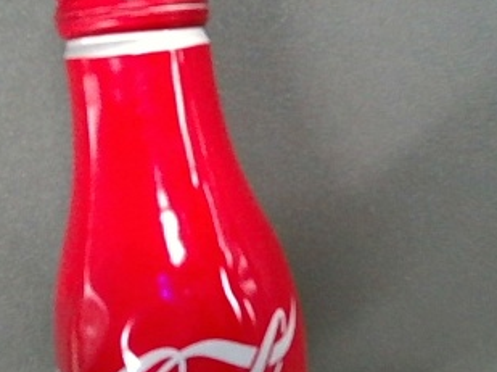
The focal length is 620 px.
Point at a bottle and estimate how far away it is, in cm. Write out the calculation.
Location: (180, 326)
Edge pixels: (61, 260), (278, 243)
Apparent size = sqrt((278 - 61)^2 + (260 - 243)^2) = 218 px
Actual size ≈ 4.0 cm
Distance from the camera = focal length * actual size / apparent size = 620 * 4.0 / 218 = 11.4 cm
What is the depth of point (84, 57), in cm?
10.7
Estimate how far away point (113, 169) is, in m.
0.106
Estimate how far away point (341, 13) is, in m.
0.140
